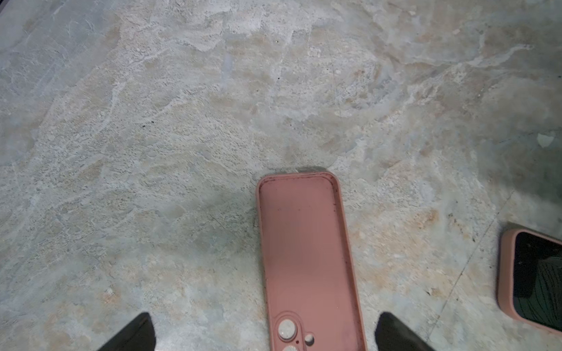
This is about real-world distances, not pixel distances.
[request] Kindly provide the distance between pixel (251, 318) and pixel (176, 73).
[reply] 21.7 centimetres
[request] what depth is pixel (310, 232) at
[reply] 20.0 centimetres
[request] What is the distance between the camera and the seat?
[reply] No seat in view, so I can't say.
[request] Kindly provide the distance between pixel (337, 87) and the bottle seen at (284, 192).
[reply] I don't see the bottle anywhere in the frame.
